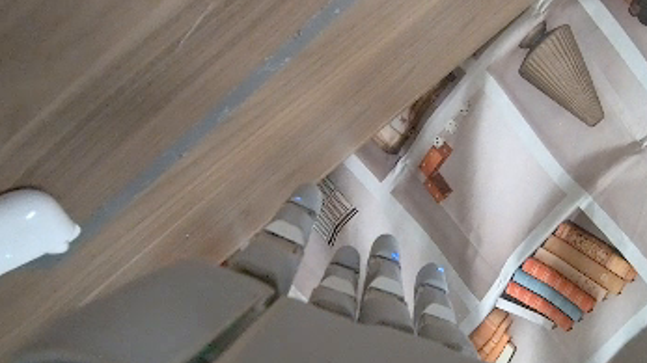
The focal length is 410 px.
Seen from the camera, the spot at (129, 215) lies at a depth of 14 inches.
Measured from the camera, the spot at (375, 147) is 22 inches away.
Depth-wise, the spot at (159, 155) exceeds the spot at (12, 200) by 2 inches.
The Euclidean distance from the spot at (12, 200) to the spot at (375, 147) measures 15 inches.
